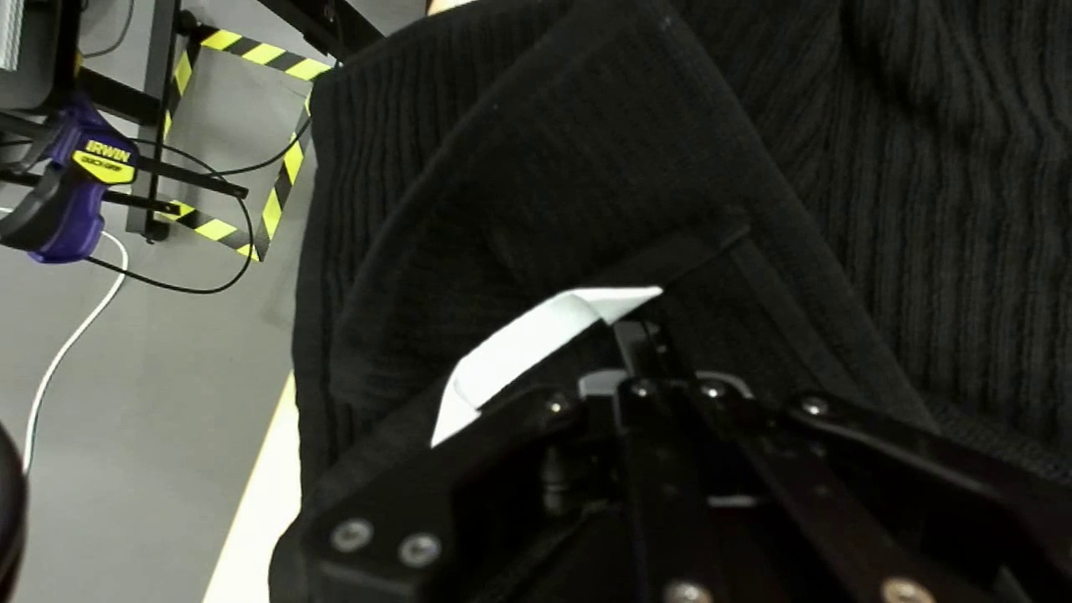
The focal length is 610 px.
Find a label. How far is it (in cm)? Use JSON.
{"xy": [528, 343], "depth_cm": 17.2}
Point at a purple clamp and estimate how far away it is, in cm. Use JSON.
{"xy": [76, 184], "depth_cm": 48.8}
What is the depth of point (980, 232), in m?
0.17
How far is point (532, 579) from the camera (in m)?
0.08
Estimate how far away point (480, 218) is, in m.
0.20
